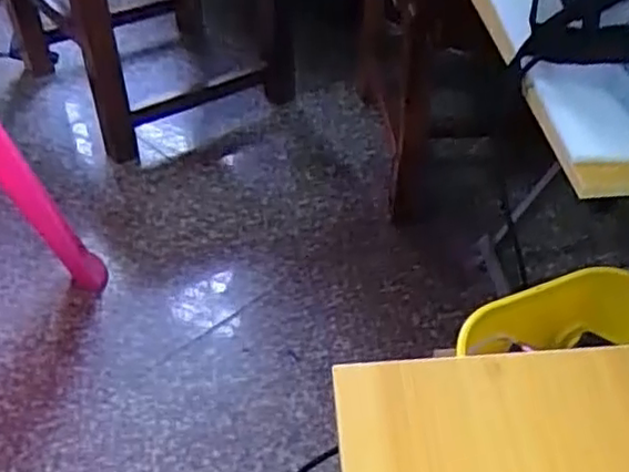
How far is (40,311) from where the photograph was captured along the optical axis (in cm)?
113.2

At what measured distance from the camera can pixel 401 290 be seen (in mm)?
1150

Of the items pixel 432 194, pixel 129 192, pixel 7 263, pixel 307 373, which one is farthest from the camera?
pixel 432 194

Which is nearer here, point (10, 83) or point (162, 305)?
point (162, 305)

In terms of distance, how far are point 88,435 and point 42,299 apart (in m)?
0.264

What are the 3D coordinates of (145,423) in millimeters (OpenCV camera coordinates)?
(-222, 252, 986)

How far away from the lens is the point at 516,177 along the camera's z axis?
1.352m

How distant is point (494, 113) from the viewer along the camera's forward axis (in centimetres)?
127.9

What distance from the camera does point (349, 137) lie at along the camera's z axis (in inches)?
56.98

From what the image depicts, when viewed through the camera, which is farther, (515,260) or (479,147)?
(479,147)

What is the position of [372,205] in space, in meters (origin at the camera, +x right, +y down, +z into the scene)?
(0.106, -0.054, 1.309)

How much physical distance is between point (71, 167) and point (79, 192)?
0.265 ft

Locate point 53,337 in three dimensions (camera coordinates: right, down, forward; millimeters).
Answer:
(-372, 149, 1097)

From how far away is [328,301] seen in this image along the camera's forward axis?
115.0 centimetres

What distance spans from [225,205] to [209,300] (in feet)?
0.712

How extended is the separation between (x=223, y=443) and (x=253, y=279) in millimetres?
301

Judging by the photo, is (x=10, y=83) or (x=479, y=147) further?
(x=10, y=83)

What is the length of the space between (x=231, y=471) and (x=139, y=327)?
0.288 metres

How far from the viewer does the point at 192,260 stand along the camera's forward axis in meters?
1.221

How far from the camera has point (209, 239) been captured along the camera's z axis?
1.257 m

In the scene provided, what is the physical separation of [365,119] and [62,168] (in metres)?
0.569

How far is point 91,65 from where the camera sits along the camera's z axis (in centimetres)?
132.1

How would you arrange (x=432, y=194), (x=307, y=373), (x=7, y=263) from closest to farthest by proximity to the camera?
(x=307, y=373) → (x=7, y=263) → (x=432, y=194)
